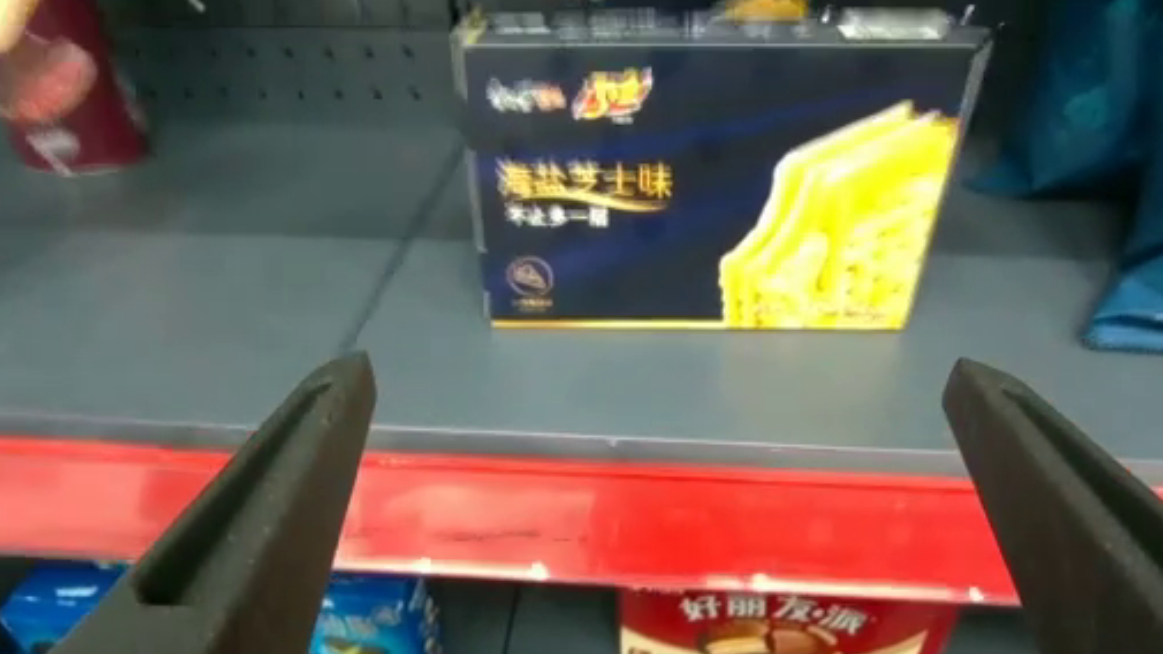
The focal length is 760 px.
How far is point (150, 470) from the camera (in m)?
0.26
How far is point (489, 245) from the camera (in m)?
0.29
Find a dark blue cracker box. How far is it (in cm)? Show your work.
Position in the image: (710, 153)
Edge pixels: (470, 169), (952, 169)
Apparent span = 952 - 470 = 482 px
Real span ~ 17.3 cm
Distance = focal length * real span / apparent span = 760 * 17.3 / 482 = 27.3 cm
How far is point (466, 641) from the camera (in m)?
0.66
